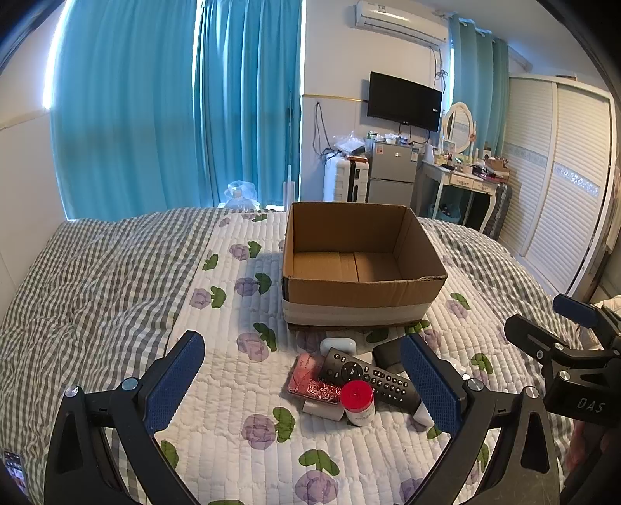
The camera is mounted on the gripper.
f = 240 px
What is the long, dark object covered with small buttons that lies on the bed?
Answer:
A remote control.
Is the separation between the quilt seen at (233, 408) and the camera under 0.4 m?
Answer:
yes
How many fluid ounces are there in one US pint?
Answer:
16 US fluid ounces.
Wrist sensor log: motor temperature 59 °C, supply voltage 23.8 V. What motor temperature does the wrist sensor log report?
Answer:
59 °C.
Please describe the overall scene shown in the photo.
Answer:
The photo shows a bright bedroom in which an open cardboard box and a small group of household items rest on a bed with floral and checked fabric. Behind the bed are blue curtains, a wall-mounted television, an air conditioner, a small refrigerator and a dressing table with a mirror. A white wardrobe with sliding doors stands on the right.
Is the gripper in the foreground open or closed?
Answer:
It is open.
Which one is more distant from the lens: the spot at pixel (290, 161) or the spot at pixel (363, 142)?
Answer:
the spot at pixel (290, 161)
